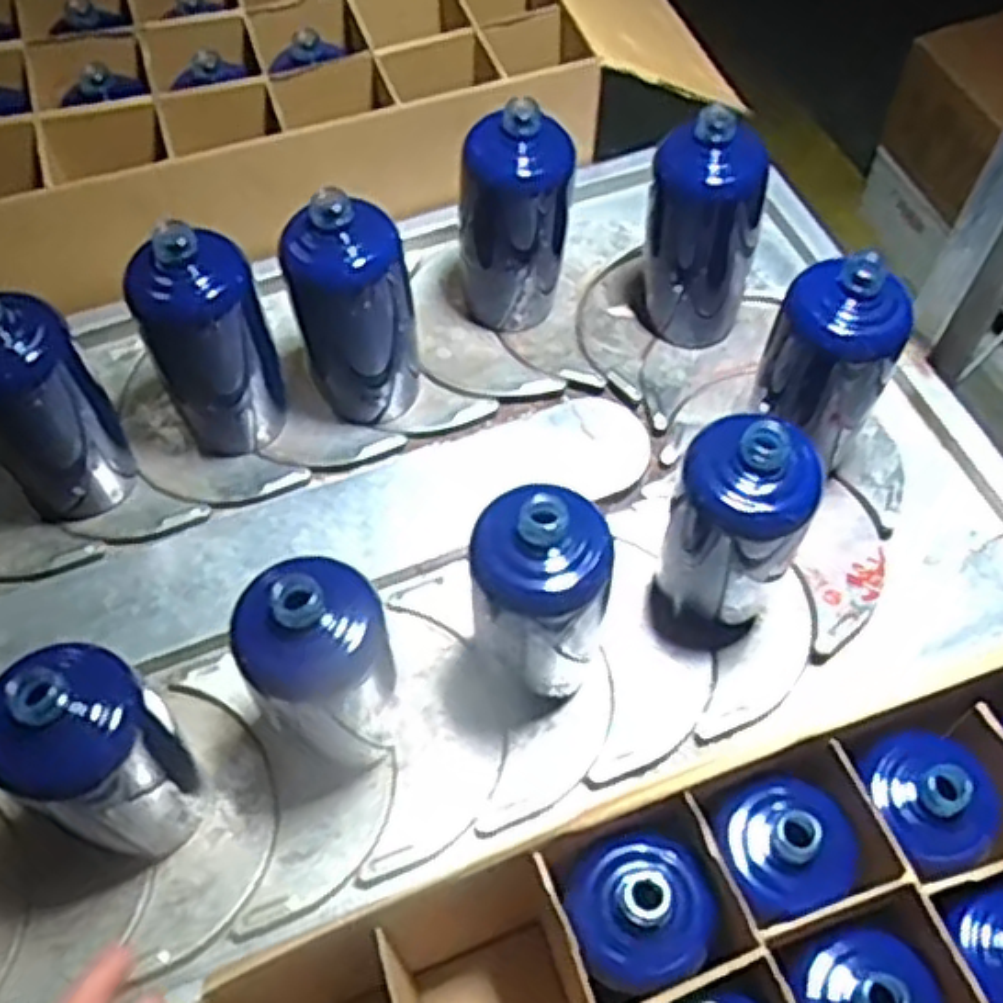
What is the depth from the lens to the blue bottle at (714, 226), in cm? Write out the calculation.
Edges: (718, 103), (690, 349)
Physical size across the view ≈ 18.9 cm
Size in pixels = √((718 − 690)² + (349 − 103)²) = 248 px
Focal length ≈ 1060 px
Depth = focal length × physical size / size in pixels = 1060 × 18.9 / 248 = 80.8 cm
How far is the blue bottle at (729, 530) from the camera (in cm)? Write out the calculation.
Edges: (765, 415), (699, 646)
Physical size across the view ≈ 15.0 cm
Size in pixels = √((765 − 699)² + (646 − 415)²) = 240 px
Depth = focal length × physical size / size in pixels = 1060 × 15.0 / 240 = 66.2 cm
